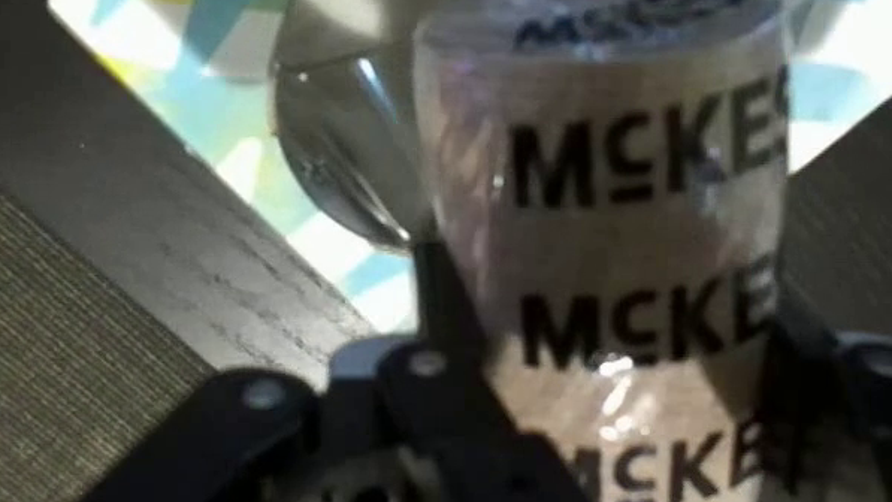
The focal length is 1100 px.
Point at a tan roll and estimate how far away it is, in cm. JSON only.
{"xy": [602, 100], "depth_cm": 12.9}
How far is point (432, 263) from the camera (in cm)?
15.8
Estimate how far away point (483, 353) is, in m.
0.142
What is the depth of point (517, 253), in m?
0.138
